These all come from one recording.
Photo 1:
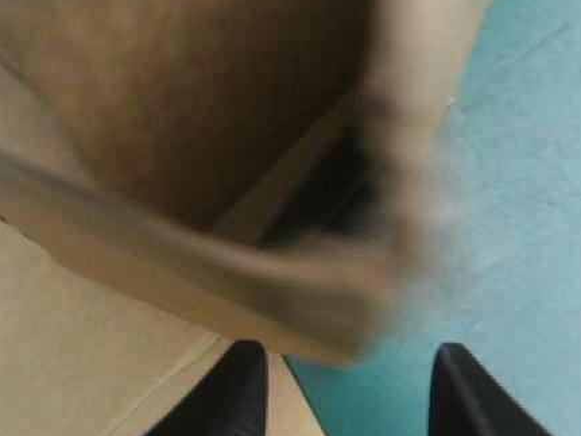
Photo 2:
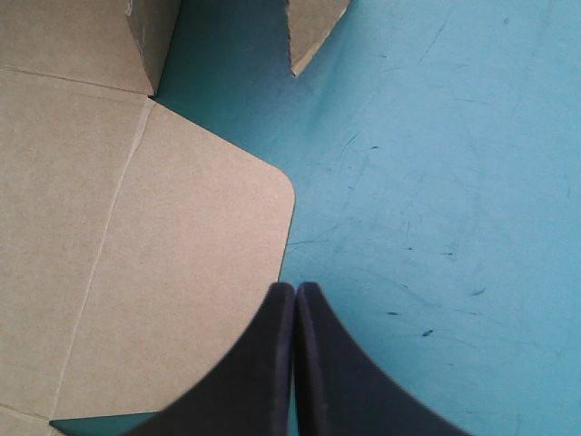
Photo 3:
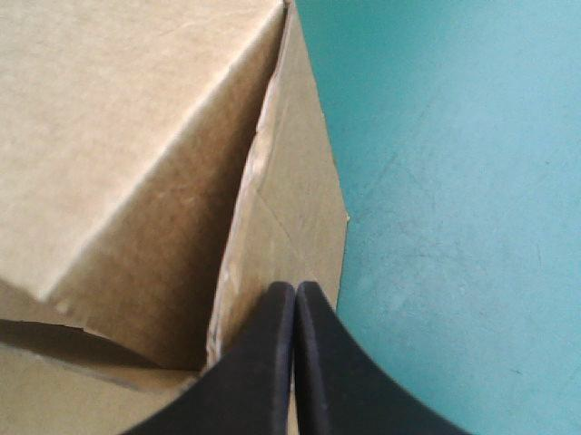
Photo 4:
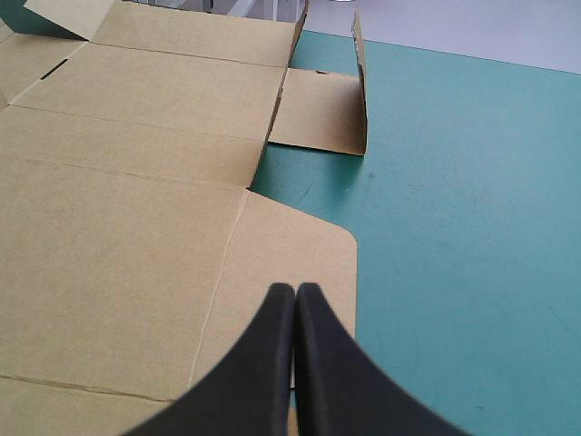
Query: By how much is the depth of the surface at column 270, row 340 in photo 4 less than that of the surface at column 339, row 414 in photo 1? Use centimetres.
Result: 12.5
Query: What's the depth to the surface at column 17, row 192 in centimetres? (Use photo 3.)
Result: 10.0
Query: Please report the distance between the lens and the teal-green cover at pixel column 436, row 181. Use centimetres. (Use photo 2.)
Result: 24.0
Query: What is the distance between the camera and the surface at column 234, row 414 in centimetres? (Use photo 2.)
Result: 6.3
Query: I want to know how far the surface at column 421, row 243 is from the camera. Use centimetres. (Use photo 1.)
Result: 22.0
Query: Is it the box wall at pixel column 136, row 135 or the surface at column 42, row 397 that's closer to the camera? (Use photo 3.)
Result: box wall at pixel column 136, row 135
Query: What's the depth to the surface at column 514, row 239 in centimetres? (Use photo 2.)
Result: 23.1
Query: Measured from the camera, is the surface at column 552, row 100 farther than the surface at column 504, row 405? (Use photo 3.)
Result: yes
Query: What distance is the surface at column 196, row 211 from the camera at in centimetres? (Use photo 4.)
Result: 38.1
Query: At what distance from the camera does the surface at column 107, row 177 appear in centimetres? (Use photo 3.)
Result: 10.0
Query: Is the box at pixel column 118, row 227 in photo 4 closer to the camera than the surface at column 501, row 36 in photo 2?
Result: no
